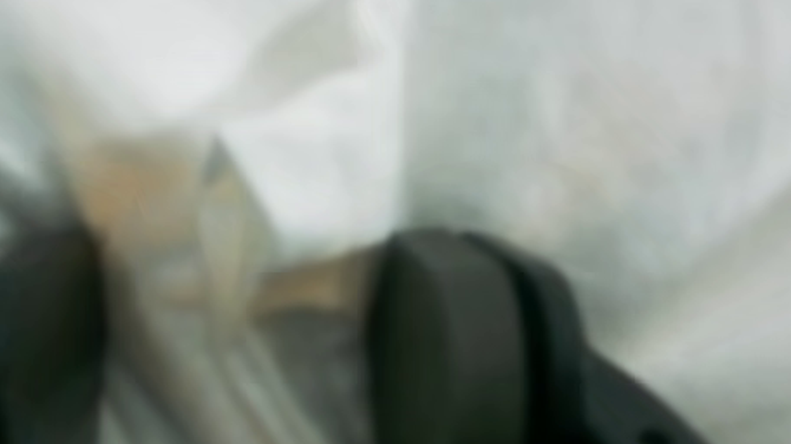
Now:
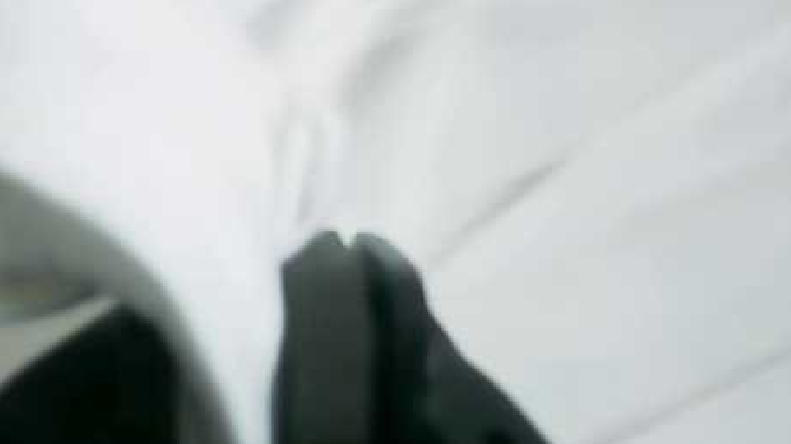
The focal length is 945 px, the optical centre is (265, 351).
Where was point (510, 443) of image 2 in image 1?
on the gripper
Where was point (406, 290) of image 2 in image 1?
on the gripper
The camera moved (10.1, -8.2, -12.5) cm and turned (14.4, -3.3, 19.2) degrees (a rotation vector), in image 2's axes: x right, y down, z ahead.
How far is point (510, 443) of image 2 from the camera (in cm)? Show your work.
In image 1: it moves with the camera, so can't triangulate
Estimated depth ≈ 8.7 cm
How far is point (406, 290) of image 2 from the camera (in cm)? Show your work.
In image 1: it moves with the camera, so can't triangulate
Estimated depth ≈ 10.5 cm
